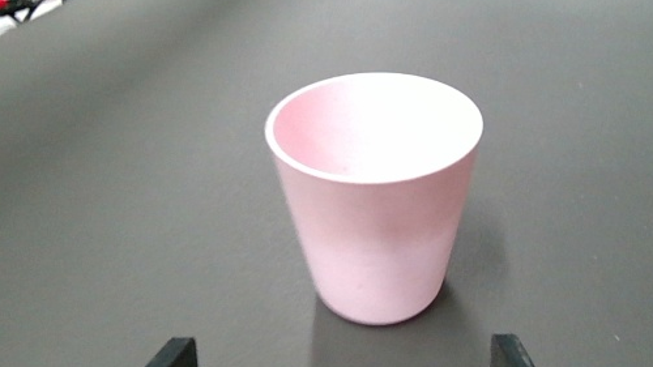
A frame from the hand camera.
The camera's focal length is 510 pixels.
Prompt: Wider than 3 cm? I mean the pink cup at pixel (372,150).
A. No B. Yes
Response: B

Prompt: how long is the pink cup at pixel (372,150) actually, not in the image
A. 20.1 cm B. 9.8 cm
Response: B

Prompt: please estimate depth for the pink cup at pixel (372,150)
A. 15.0 cm B. 22.1 cm C. 10.2 cm D. 32.5 cm
Response: B

